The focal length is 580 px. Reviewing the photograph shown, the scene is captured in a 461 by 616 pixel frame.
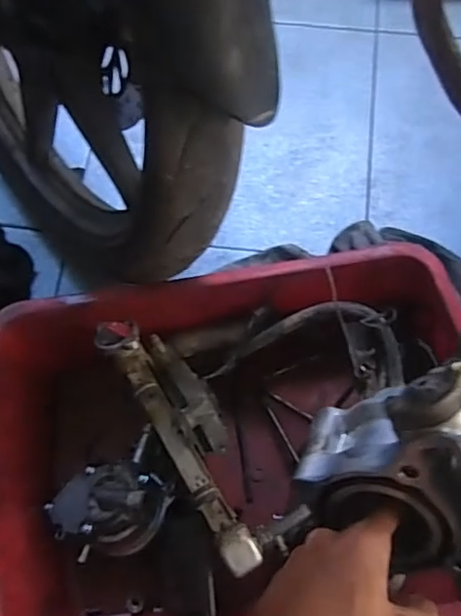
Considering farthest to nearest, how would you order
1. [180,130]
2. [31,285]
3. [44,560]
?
[31,285] → [44,560] → [180,130]

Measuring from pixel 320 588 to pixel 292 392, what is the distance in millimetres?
423

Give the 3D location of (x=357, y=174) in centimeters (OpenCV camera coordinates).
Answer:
(18.1, -18.9, 83.7)

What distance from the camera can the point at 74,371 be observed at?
68.2cm

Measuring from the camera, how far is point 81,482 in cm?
63.7

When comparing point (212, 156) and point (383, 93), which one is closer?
point (212, 156)

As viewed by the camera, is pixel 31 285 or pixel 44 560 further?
pixel 31 285

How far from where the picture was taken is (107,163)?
60.8cm

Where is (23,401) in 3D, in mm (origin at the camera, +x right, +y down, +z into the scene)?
(-221, 100, 631)

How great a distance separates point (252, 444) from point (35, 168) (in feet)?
1.432

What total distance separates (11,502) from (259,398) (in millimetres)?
291

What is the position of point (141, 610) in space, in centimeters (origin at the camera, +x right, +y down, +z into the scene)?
(-9.7, 32.9, 62.5)

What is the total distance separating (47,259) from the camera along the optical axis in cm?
79.2

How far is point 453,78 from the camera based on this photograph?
0.569 metres

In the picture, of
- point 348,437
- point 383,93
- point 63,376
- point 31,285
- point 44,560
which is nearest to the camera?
point 348,437

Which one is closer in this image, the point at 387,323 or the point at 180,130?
the point at 180,130

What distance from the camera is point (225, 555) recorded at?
50.6 cm

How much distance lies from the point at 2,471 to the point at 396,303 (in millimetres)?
467

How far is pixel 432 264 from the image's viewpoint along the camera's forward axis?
611mm

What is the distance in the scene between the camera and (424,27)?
0.537m

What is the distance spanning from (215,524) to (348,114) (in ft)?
2.085

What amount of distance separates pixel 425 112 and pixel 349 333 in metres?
0.469

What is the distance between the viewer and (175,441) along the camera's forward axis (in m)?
0.554
